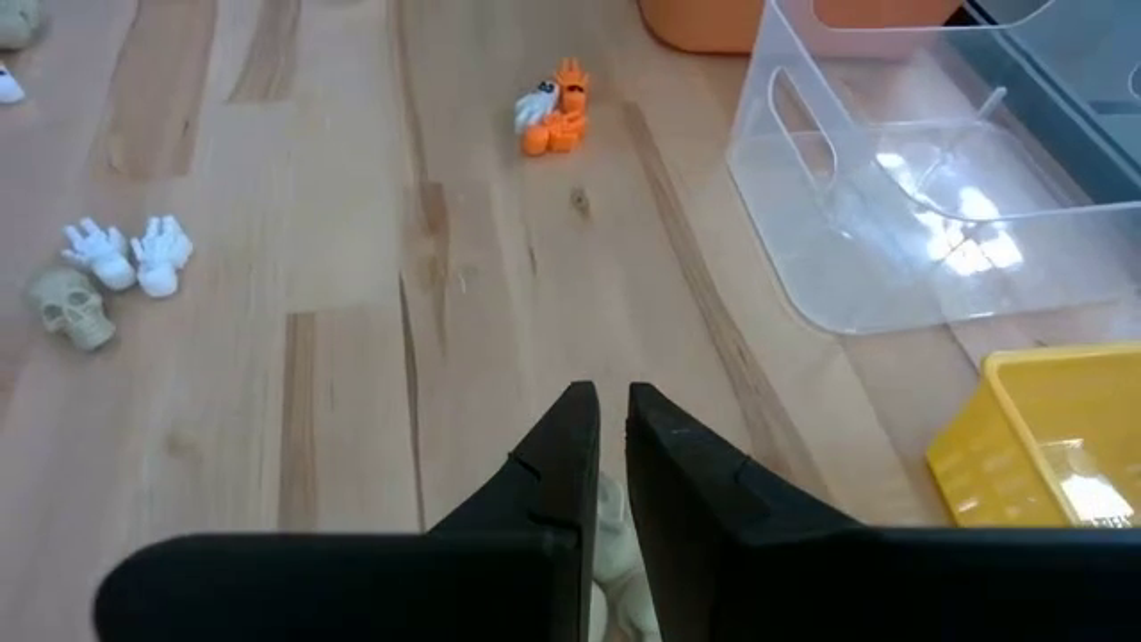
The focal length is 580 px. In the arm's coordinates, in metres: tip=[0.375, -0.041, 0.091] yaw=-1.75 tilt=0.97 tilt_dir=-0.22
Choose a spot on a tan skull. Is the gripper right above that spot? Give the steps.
Tan skull: pixel (65, 296)
Spot straight below the gripper: (579, 546)
Offset right in the image ~ -0.183 m
Offset up in the image ~ 0.074 m
Image right, in the arm's axes = (cos(yaw), sin(yaw)) = (cos(-1.75), sin(-1.75)) = (-0.178, -0.984)
Image up, in the arm's axes = (-sin(yaw), cos(yaw)) = (0.984, -0.178)
Move = offset right * image right + offset up * image up = -0.183 * (-0.178, -0.984) + 0.074 * (0.984, -0.178) = (0.105, 0.167) m
Goal = tip + move = (0.375, -0.041) + (0.105, 0.167) = (0.480, 0.126) m
Distance to move = sqrt(0.105**2 + 0.167**2) = 0.197 m
Lined up (within 0.02 m)? 0.197 >= 0.02, so no
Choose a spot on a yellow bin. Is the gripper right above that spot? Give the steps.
Yellow bin: pixel (1036, 453)
Spot straight below the gripper: (579, 546)
Offset right in the image ~ 0.123 m
Offset up in the image ~ 0.014 m
Image right, in the arm's axes = (cos(yaw), sin(yaw)) = (cos(-1.75), sin(-1.75)) = (-0.178, -0.984)
Image up, in the arm's axes = (-sin(yaw), cos(yaw)) = (0.984, -0.178)
Move = offset right * image right + offset up * image up = 0.123 * (-0.178, -0.984) + 0.014 * (0.984, -0.178) = (-0.008, -0.124) m
Goal = tip + move = (0.375, -0.041) + (-0.008, -0.124) = (0.367, -0.165) m
Distance to move = sqrt((-0.008)**2 + (-0.124)**2) = 0.124 m
Lined up (within 0.02 m)? 0.124 >= 0.02, so no
